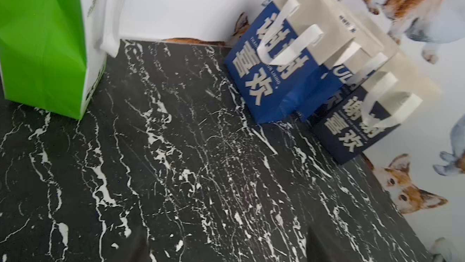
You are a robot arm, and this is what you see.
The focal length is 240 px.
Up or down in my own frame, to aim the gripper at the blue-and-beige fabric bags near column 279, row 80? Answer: Move the gripper down.
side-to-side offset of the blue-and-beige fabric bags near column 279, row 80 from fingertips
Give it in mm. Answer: 108 millimeters to the right, approximately.
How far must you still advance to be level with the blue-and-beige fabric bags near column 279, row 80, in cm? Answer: Close to 42.2 centimeters.
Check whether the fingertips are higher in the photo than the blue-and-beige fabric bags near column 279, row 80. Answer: No.
